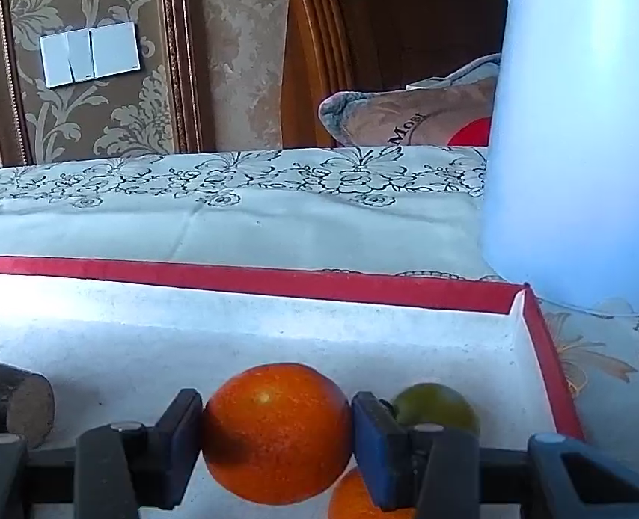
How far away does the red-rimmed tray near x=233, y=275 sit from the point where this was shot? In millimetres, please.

261 millimetres

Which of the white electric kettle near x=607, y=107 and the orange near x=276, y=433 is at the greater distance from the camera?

The white electric kettle

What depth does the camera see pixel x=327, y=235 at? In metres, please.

0.371 metres

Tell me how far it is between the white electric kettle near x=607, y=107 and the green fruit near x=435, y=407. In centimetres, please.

18.3 centimetres

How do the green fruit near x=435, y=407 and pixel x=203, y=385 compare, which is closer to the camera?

The green fruit near x=435, y=407

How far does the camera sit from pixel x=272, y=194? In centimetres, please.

44.2 centimetres

